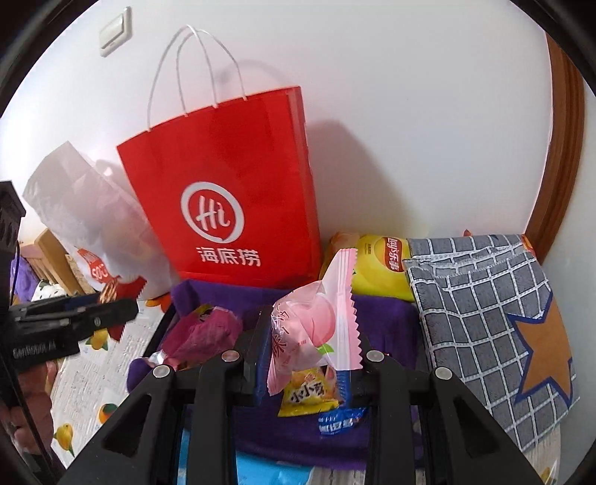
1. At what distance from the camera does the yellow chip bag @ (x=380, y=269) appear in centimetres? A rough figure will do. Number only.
31
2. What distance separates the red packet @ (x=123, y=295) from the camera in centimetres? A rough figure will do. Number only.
13
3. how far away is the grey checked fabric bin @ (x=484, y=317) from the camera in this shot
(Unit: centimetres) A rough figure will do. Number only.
23
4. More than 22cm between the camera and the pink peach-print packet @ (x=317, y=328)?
No
